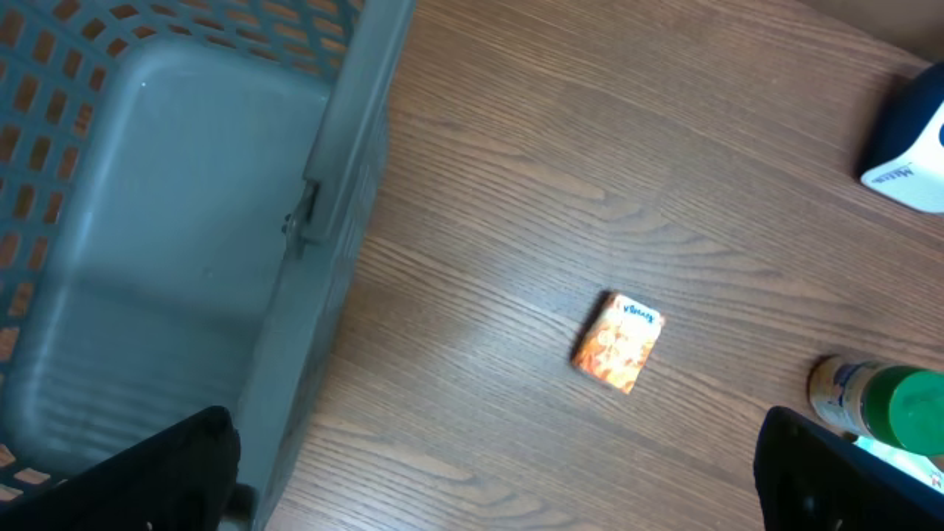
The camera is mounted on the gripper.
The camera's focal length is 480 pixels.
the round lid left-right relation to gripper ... right
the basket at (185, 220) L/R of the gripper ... left
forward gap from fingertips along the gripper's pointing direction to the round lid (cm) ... 21.6
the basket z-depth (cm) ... 40.3
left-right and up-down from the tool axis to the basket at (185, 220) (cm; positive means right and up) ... (-24.5, -7.0)
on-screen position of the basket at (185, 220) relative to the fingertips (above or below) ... above
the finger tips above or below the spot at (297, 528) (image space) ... above
